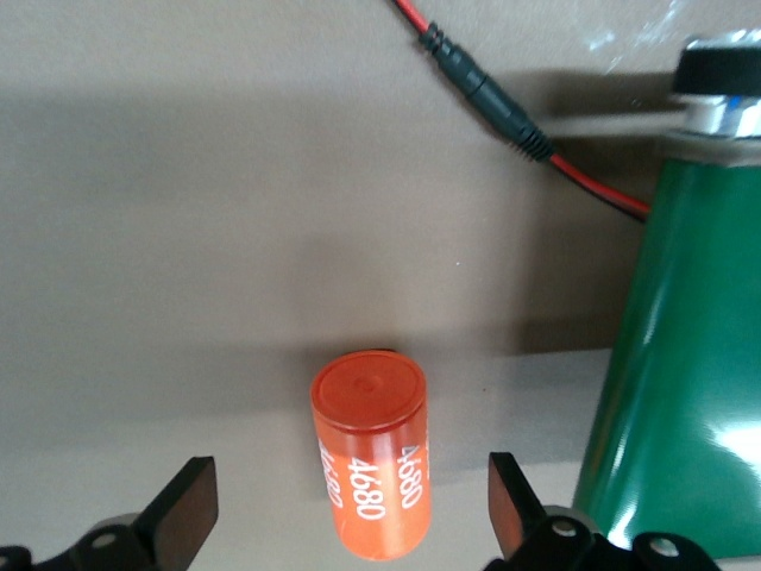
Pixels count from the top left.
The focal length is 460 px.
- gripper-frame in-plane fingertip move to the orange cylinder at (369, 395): 4 mm to the right; 20 mm up.
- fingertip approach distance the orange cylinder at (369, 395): 16 mm.
